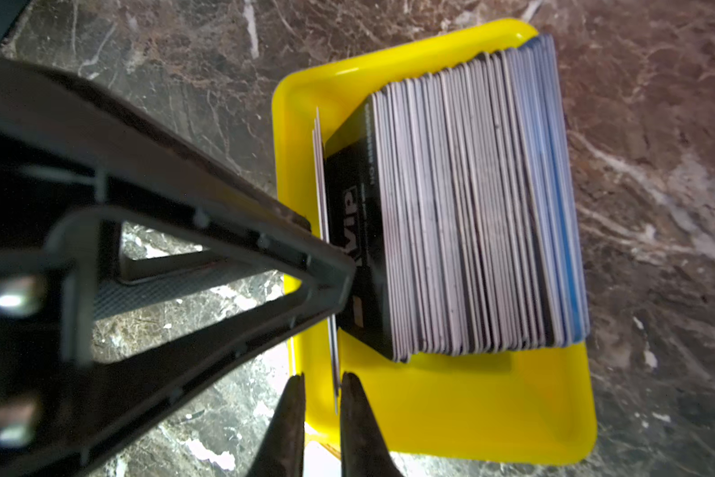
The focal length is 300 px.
Query: To line the hand up with the bright yellow tray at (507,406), how far left or right, and how far up or down, in centimeters? Just the number. Use signs: + is right and down.
Result: [+6.8, +1.7]
Query: How far forward must the end effector still travel before its fingertips draw even with the bright yellow tray, in centimeters? Just the number.
Result: 0.5
